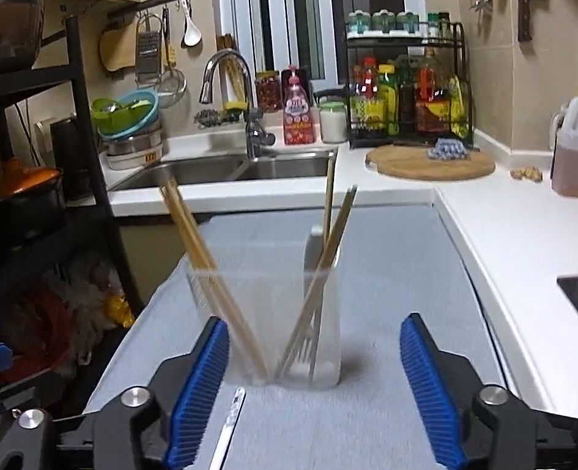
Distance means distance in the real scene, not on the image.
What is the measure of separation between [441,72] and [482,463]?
123.9 cm

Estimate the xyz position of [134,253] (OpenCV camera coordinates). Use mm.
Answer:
(-431, 50, 986)

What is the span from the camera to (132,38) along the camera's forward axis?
126.2 cm

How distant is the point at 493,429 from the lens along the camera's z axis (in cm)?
6.6

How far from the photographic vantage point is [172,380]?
90 mm

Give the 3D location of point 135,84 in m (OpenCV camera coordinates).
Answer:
(-0.634, -0.609, 1.355)

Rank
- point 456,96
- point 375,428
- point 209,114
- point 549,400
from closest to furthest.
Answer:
1. point 549,400
2. point 375,428
3. point 456,96
4. point 209,114

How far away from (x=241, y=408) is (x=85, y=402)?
0.64 meters

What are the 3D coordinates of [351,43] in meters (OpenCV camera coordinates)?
(0.194, -0.615, 1.081)

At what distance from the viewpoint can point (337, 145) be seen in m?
1.24

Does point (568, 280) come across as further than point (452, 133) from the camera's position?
No

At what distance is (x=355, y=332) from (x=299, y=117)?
3.133 ft

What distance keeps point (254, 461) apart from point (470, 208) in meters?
0.57

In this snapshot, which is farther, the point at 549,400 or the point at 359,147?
the point at 359,147

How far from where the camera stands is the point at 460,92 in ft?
3.38

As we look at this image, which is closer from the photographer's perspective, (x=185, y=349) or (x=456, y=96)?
(x=185, y=349)

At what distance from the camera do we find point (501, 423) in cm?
6.5

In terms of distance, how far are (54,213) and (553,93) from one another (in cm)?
124.9

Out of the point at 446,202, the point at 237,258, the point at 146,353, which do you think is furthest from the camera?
the point at 446,202

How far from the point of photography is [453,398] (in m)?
0.08

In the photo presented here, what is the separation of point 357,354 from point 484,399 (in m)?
0.37

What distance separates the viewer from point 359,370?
402mm

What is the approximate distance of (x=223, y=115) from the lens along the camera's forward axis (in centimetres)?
117.9
